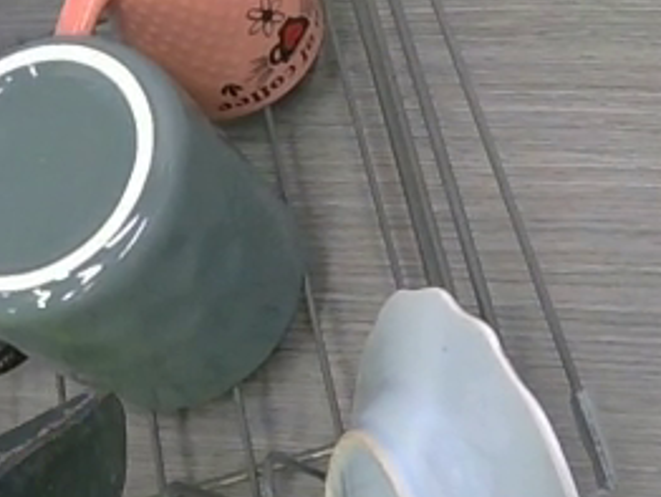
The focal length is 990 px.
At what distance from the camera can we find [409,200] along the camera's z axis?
35.2 cm

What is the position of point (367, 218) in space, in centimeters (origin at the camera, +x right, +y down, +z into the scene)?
(1.4, -1.1, 35.7)

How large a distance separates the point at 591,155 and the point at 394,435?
16.5 centimetres

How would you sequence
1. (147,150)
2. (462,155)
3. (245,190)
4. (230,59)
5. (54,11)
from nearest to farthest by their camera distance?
(147,150)
(245,190)
(230,59)
(462,155)
(54,11)

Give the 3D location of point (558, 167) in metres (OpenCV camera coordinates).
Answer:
(0.081, -0.028, 0.346)

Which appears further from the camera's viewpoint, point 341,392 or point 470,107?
point 470,107

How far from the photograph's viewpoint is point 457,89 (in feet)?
1.210

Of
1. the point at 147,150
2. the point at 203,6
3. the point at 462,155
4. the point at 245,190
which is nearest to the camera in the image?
the point at 147,150

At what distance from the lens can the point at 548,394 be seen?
1.035 ft

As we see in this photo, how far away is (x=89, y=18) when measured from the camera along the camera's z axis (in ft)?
1.003

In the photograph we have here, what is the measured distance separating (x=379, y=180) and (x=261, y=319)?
81 millimetres

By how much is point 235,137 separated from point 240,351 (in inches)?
4.17

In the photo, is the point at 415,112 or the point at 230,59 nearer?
the point at 230,59

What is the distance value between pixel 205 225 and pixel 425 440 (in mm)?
90

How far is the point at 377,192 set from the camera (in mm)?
357

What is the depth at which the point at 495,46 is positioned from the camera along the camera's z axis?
37.1 cm

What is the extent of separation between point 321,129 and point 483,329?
0.610 feet

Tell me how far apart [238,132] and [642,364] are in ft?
0.571

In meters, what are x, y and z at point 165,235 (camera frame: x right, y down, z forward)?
(-0.041, -0.003, 0.253)

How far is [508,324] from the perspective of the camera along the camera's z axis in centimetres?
32.9

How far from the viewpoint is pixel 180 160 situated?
0.256 meters

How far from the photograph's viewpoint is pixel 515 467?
0.602 ft

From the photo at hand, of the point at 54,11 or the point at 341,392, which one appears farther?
the point at 54,11
